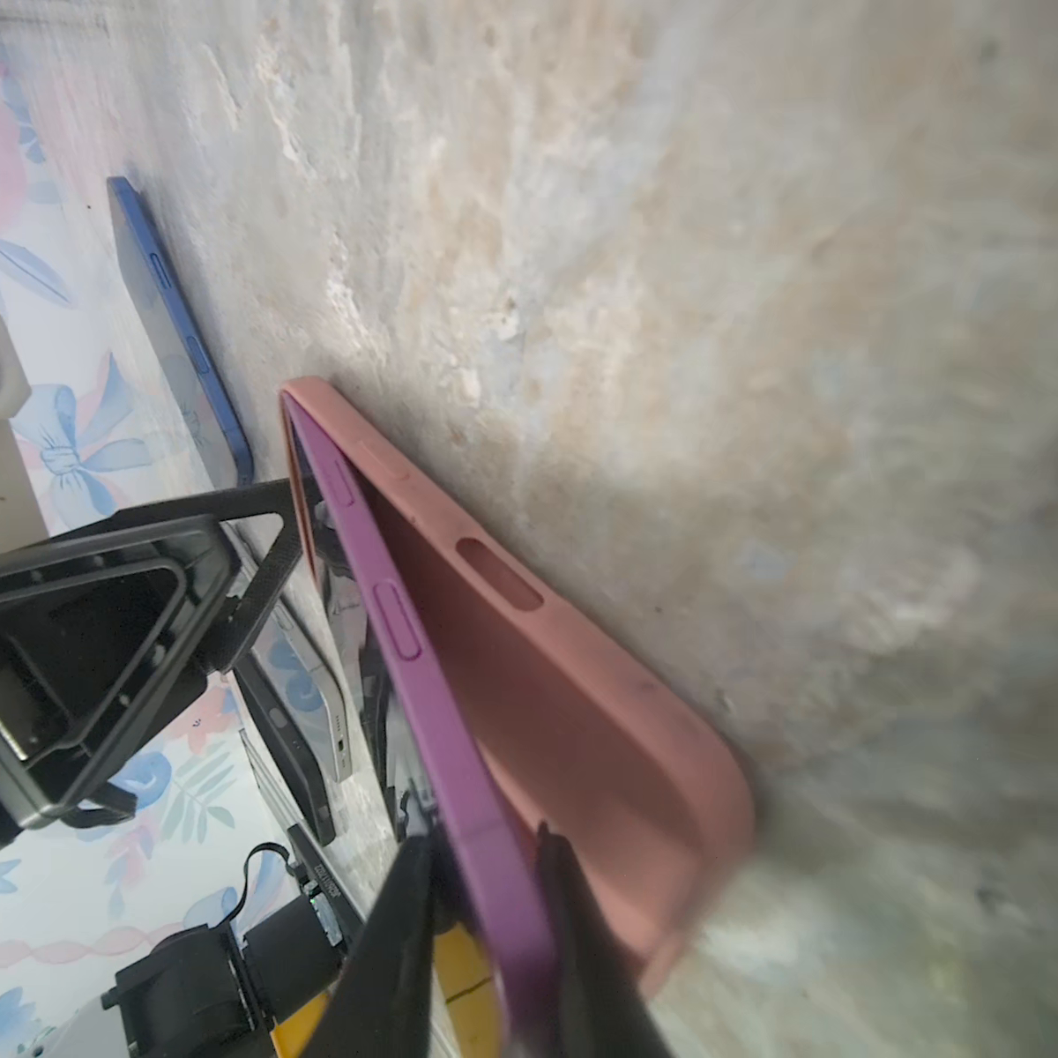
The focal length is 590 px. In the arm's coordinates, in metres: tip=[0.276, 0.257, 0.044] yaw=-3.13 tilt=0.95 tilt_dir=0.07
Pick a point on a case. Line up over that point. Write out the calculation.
Case: at (563, 697)
Where the gripper would land: (616, 767)
Offset right in the picture ≈ -0.002 m
Offset up in the picture ≈ 0.023 m
Picture right, in the arm's axes = (cos(yaw), sin(yaw)) = (cos(-3.13), sin(-3.13)) = (-1.000, -0.012)
Picture up, in the arm's axes = (-sin(yaw), cos(yaw)) = (0.012, -1.000)
Move = offset right · picture right + offset up · picture up = -0.002 · (-1.000, -0.012) + 0.023 · (0.012, -1.000) = (0.002, -0.023) m
Target = tip + move = (0.276, 0.257) + (0.002, -0.023) = (0.278, 0.234) m
Length of the move = √(0.002² + (-0.023)²) = 0.023 m
Lined up already (within 0.02 m)? 0.023 ≥ 0.02, so no
